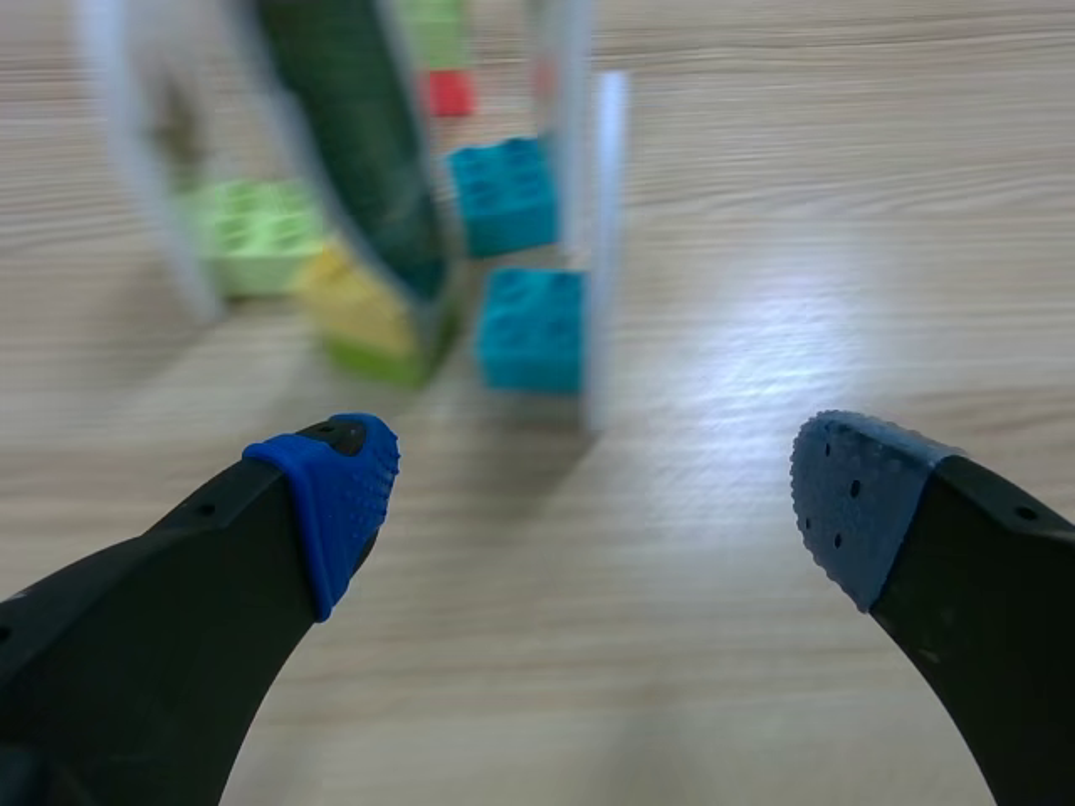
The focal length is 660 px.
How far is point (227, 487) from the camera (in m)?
0.089
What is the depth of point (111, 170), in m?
0.255
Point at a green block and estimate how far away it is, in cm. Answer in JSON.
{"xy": [252, 235], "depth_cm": 21.0}
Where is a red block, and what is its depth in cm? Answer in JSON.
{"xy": [447, 91], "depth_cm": 25.7}
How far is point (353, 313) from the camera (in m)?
0.188
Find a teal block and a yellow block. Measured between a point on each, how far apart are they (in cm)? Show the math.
Teal block: at (533, 329), depth ≈ 19.5 cm
Yellow block: at (356, 311), depth ≈ 18.7 cm
Gap in the image plane ≈ 5.0 cm
Depth gap = 19.5 - 18.7 = 0.8 cm
Distance = √(gap in the image plane² + depth gap²) = √(5.0² + 0.8²) = 5.1 cm
